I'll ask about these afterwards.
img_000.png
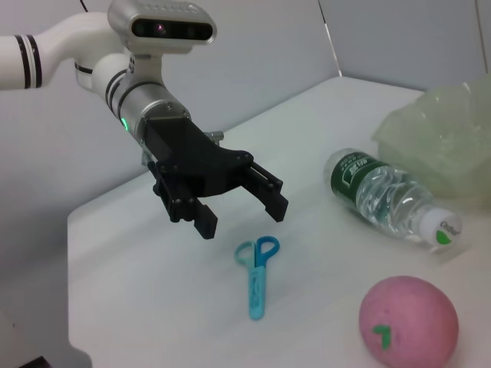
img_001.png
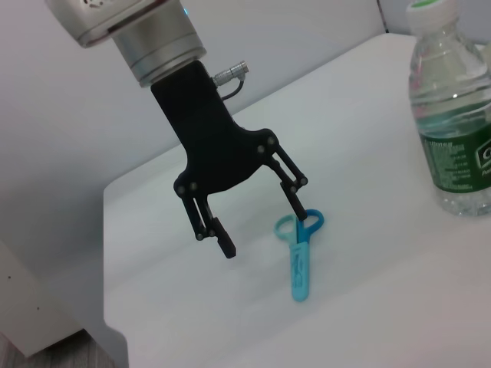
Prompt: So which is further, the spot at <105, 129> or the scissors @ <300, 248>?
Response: spot at <105, 129>

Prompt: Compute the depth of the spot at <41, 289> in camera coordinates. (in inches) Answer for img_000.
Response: 35.0

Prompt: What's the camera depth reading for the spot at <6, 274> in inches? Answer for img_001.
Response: 63.7

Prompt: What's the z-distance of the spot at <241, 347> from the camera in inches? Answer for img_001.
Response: 15.0

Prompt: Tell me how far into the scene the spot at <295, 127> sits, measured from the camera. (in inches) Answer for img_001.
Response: 27.6

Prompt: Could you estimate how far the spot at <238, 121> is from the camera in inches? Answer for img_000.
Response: 36.8

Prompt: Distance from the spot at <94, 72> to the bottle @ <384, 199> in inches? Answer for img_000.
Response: 12.4

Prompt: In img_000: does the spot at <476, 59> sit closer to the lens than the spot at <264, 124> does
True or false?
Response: True

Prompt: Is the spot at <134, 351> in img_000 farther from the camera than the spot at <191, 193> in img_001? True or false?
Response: True

